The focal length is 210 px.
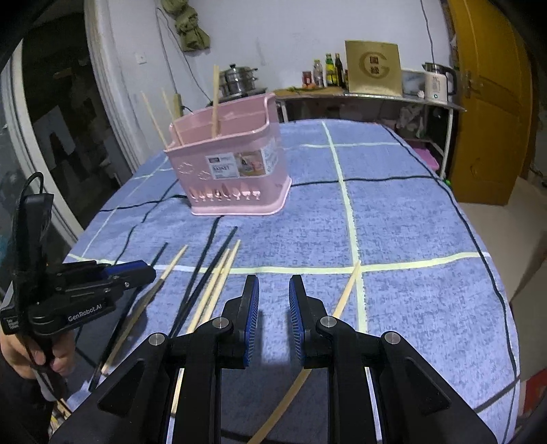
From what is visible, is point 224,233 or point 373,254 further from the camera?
point 224,233

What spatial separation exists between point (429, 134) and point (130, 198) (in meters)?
1.740

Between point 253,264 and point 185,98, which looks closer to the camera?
point 253,264

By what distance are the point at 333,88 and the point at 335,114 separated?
23.5 centimetres

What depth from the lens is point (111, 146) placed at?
1.375 m

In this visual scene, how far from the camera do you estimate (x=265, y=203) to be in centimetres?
26.5

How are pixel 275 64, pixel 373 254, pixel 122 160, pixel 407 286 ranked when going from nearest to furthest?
pixel 407 286
pixel 373 254
pixel 275 64
pixel 122 160

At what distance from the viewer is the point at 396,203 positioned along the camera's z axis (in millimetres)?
231

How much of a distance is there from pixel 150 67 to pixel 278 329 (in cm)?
151.9

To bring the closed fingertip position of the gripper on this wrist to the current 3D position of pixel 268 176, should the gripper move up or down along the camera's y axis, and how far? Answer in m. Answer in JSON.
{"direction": "up", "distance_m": 0.099}

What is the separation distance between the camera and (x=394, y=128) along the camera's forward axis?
115.5 centimetres

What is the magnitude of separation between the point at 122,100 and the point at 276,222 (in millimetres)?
1266

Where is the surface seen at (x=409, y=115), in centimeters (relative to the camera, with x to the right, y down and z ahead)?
(91.2, -75.8, 102.1)

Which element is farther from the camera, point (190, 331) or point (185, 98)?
point (185, 98)

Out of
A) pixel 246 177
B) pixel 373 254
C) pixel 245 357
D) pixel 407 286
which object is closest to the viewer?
pixel 245 357

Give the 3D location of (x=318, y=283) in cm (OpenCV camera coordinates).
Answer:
(4.2, 4.9, 18.1)

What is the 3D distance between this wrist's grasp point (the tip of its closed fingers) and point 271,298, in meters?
0.056

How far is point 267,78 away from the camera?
4.189 feet

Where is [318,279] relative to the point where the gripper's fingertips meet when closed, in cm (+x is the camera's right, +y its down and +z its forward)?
(4.1, 0.9, 5.5)

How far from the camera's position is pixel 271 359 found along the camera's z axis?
139 millimetres

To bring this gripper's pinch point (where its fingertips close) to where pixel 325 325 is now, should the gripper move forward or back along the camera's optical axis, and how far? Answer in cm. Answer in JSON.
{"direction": "back", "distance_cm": 5.5}

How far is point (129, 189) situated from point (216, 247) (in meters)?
0.419

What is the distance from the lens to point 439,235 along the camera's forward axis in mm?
179

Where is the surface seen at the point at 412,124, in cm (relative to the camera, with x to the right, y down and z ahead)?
(97.0, -72.7, 107.6)

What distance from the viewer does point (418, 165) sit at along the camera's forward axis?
285 mm

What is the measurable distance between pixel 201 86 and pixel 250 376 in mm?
1842

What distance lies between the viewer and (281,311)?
168 mm
